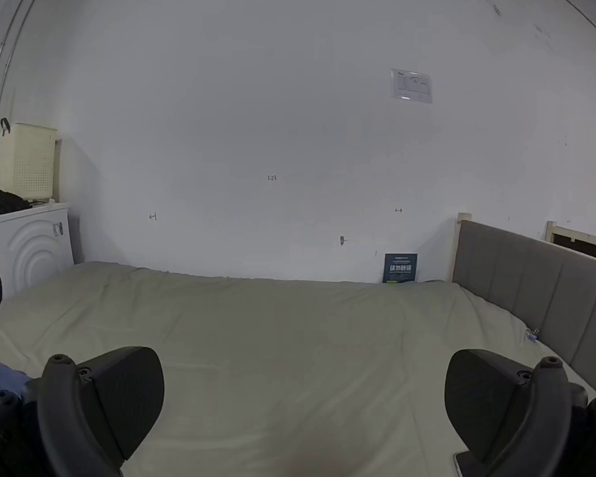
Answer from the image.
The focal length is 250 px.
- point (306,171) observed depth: 45 in.
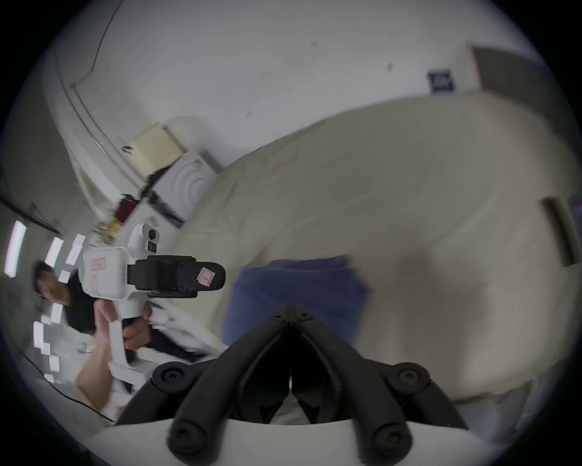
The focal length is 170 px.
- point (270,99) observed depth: 36 in.
